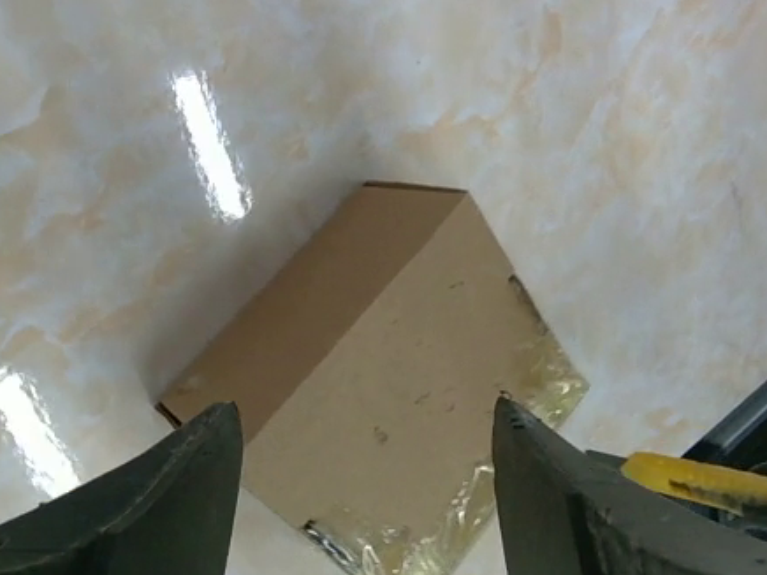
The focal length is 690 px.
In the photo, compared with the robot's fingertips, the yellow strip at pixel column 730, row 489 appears lower.
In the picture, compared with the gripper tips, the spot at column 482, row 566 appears lower.
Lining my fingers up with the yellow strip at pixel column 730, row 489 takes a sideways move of 129 millimeters right.
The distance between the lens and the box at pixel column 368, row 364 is 207 millimeters.
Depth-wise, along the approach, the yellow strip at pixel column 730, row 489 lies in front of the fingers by 32 millimeters.
